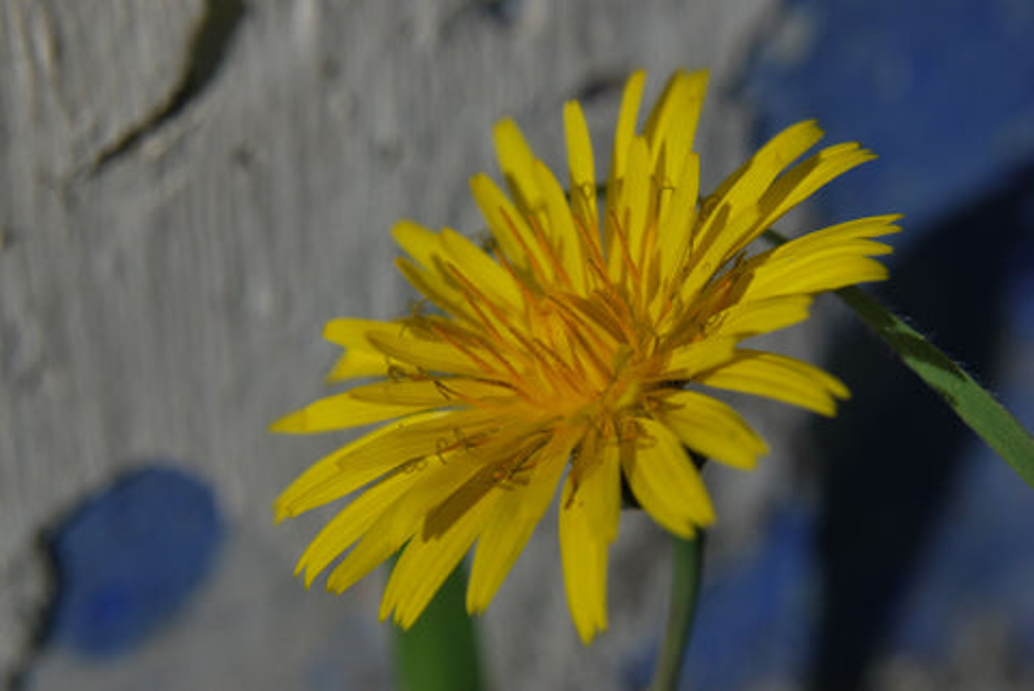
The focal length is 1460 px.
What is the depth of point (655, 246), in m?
0.081
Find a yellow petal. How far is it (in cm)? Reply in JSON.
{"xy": [515, 524], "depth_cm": 7.3}
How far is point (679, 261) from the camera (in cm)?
7.9
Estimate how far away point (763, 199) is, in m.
0.078
